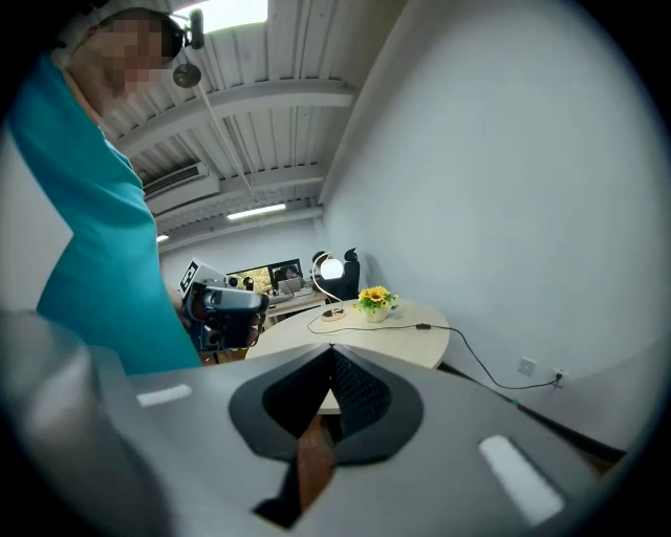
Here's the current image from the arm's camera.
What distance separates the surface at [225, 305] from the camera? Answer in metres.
That's 0.187 m.
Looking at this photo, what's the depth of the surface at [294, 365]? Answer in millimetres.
The surface at [294, 365] sits about 73 mm away.
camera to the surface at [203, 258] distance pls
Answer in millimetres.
It's about 4139 mm away.
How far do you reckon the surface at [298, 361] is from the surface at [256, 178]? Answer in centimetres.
That's roughly 380.8 cm.
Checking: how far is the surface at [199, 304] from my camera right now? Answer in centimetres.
That's 19.5 cm.
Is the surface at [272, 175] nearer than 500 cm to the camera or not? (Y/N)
Y
